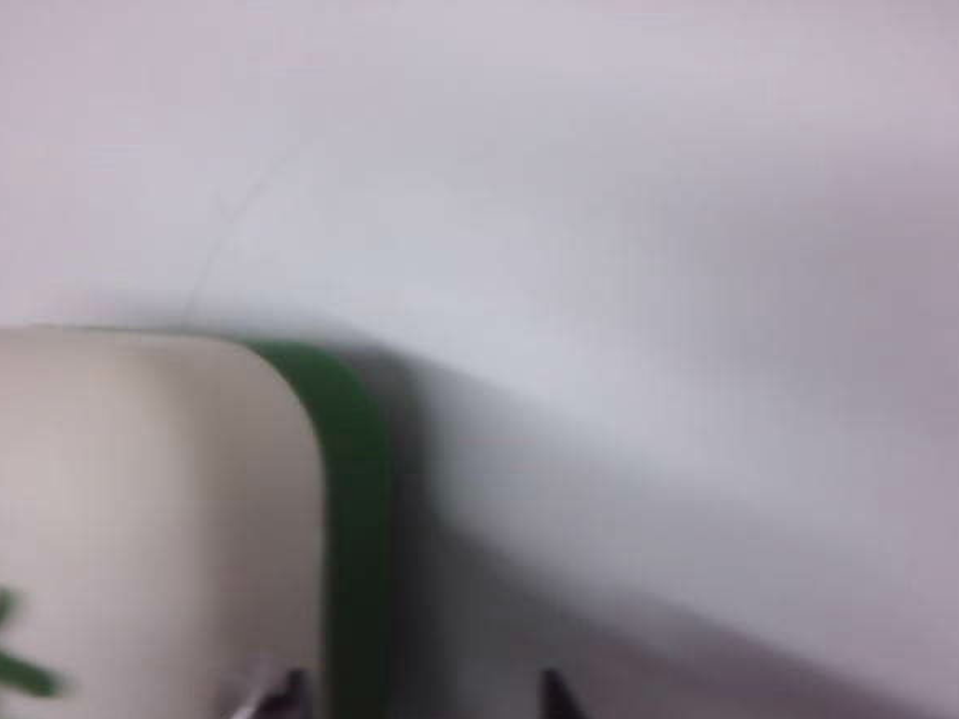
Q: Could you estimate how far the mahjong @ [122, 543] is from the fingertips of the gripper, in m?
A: 0.043
